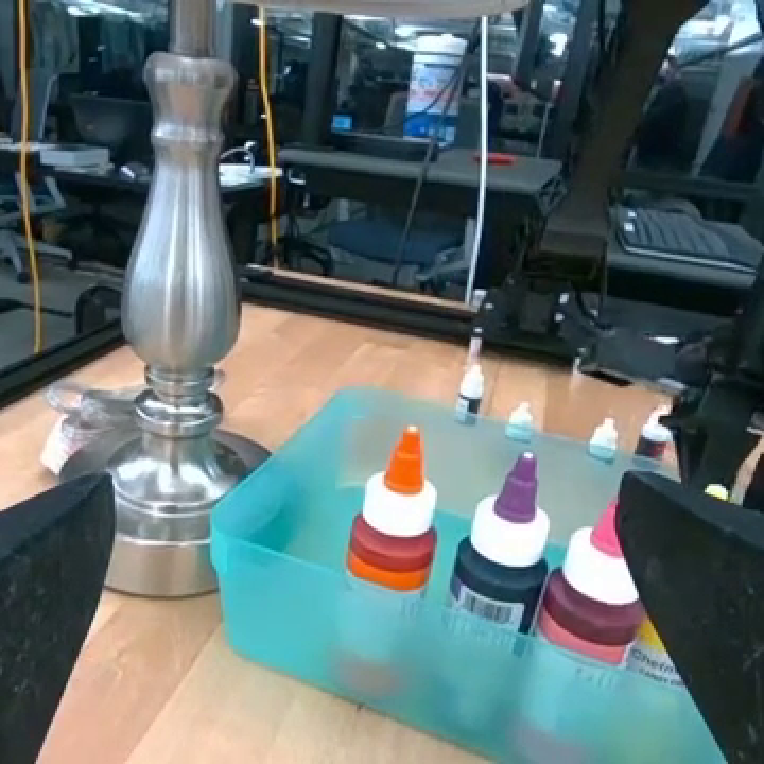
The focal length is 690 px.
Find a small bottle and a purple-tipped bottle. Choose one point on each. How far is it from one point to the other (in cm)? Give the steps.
Small bottle: pixel (474, 380), depth ~ 56.4 cm
Purple-tipped bottle: pixel (501, 565), depth ~ 26.7 cm
Offset in the image plane ~ 9.7 cm
Depth offset = 56.4 - 26.7 = 29.7 cm
Distance = sqrt(offset in the image plane**2 + depth offset**2) = sqrt(9.7**2 + 29.7**2) = 31.2 cm
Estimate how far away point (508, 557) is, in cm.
26.3
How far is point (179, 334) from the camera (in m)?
0.324
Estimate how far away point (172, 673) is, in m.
0.297
